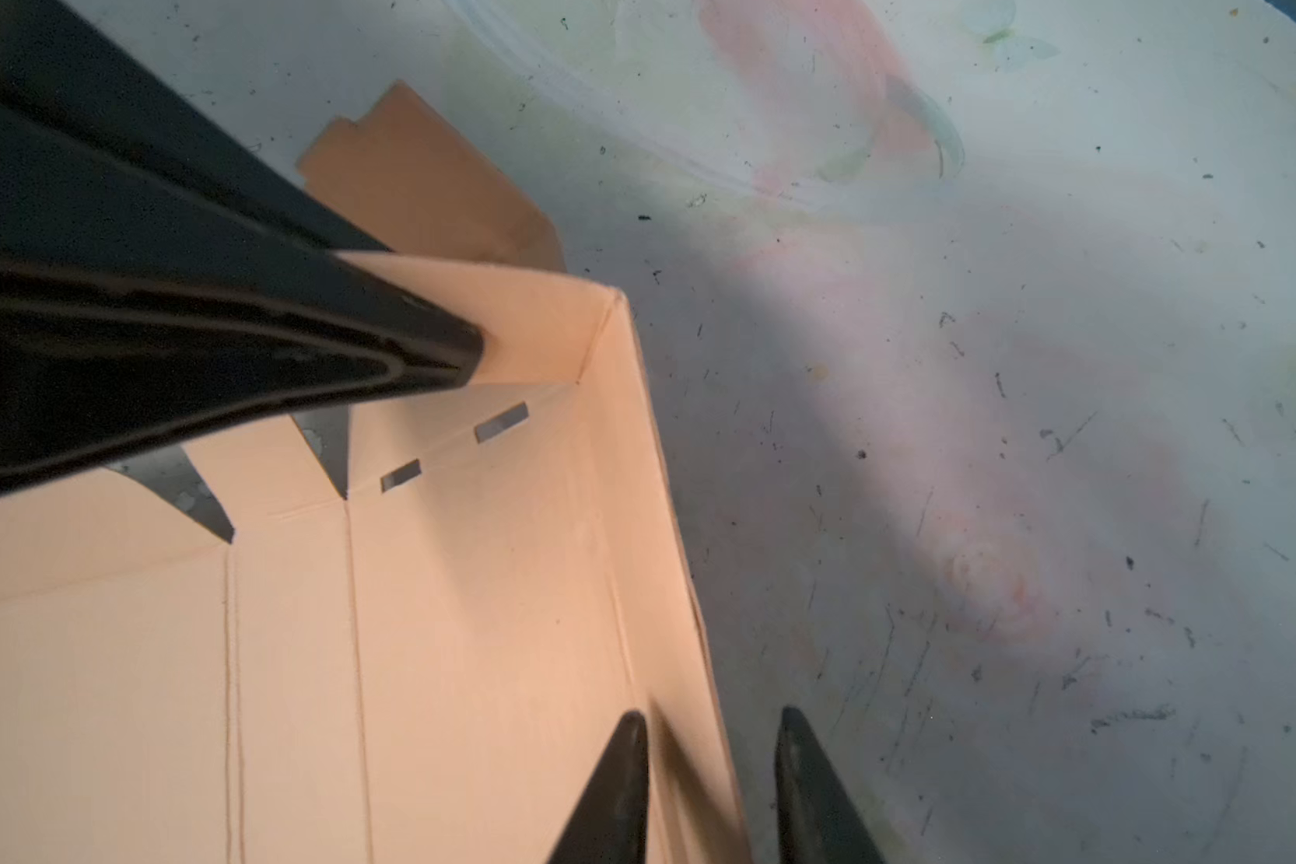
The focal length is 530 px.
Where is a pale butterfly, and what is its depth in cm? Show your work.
Pixel: (988, 15)
Endpoints: (976, 1), (1030, 61)
Size in the image = sqrt((1030 - 976)**2 + (61 - 1)**2) = 81 px
True size ~ 4.0 cm
Depth = focal length * true size / size in the image = 530 * 4.0 / 81 = 26.2 cm
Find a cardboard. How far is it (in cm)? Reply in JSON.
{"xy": [334, 696], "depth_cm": 15.4}
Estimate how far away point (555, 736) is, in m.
0.12
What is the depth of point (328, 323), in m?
0.08
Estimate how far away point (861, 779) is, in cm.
16.2
